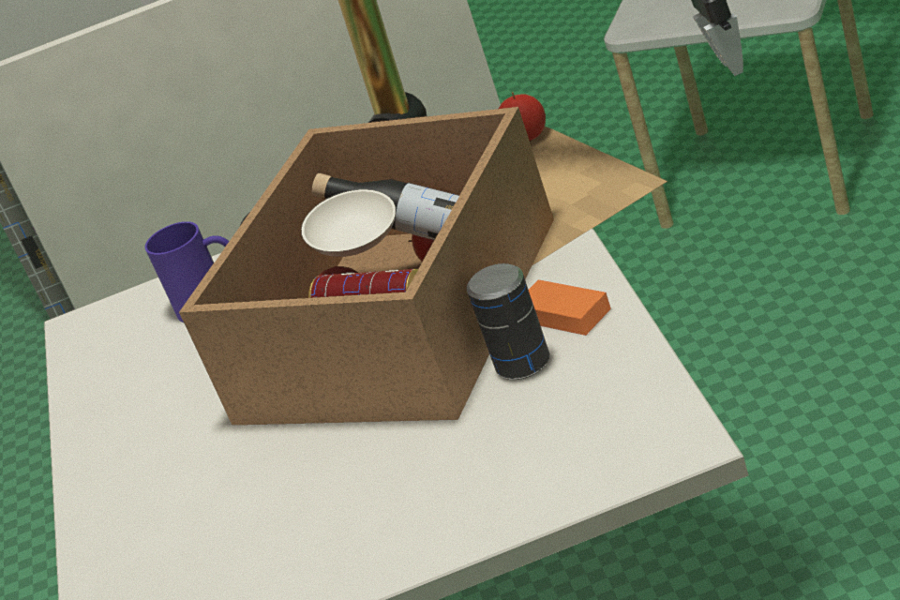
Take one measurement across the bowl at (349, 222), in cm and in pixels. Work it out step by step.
Physical span ≈ 11.5 cm
Endpoints: (304, 238), (394, 208)
Apparent span = √((394 − 304)² + (238 − 208)²) = 95 px
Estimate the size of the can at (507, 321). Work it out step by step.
Physical span ≈ 13.3 cm
Endpoints: (489, 267), (526, 377)
Apparent span = √((526 − 489)² + (377 − 267)²) = 116 px
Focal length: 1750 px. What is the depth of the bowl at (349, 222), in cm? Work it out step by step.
Depth = focal length × physical span / apparent span = 1750 × 11.5 / 95 = 211.8 cm
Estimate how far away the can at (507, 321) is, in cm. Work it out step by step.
Depth = focal length × physical span / apparent span = 1750 × 13.3 / 116 = 200.6 cm
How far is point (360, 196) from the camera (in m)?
2.158
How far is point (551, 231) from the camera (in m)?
2.246
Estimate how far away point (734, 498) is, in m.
3.002
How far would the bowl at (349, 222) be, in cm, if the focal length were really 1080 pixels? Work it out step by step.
Depth = focal length × physical span / apparent span = 1080 × 11.5 / 95 = 130.7 cm
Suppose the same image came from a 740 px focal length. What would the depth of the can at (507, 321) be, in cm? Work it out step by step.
Depth = focal length × physical span / apparent span = 740 × 13.3 / 116 = 84.8 cm
